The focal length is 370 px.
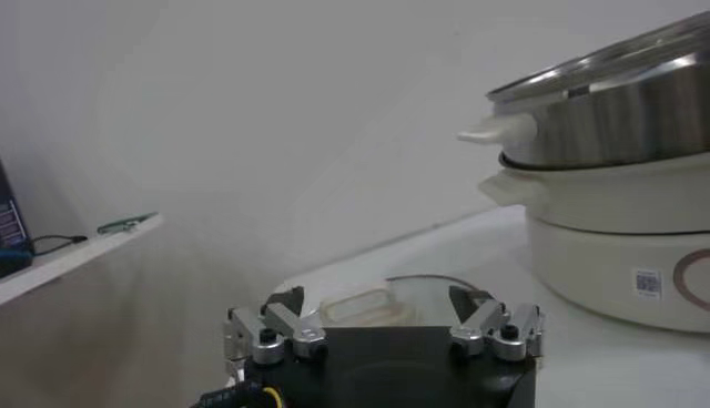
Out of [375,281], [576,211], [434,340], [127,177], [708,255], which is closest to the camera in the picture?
[434,340]

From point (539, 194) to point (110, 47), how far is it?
0.737 meters

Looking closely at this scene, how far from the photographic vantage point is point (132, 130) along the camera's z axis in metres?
0.683

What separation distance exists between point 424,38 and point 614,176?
461 mm

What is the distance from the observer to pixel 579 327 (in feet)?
1.053

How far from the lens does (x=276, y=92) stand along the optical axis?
65.6cm

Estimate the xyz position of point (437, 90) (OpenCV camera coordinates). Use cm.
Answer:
(14.6, -21.2, 64.6)

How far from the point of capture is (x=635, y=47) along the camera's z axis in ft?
1.398

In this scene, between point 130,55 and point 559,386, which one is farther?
point 130,55

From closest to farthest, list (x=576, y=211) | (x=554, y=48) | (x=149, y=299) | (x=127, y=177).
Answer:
(x=576, y=211) < (x=554, y=48) < (x=127, y=177) < (x=149, y=299)

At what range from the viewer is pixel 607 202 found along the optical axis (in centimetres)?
27.2

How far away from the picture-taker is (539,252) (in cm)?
36.1

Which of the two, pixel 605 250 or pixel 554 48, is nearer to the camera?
pixel 605 250

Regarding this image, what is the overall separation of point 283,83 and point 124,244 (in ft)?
1.514

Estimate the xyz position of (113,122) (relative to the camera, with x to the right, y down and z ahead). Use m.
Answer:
(-0.453, -0.164, 0.680)

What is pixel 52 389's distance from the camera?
33.20 inches

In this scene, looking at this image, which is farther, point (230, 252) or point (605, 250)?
point (230, 252)

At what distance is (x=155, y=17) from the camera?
0.632m

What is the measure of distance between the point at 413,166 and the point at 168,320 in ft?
2.001

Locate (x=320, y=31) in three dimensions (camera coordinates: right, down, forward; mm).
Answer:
(-61, -308, 629)

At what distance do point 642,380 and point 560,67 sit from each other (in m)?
0.350

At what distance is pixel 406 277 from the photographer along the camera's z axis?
0.541 meters

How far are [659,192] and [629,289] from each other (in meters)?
0.082
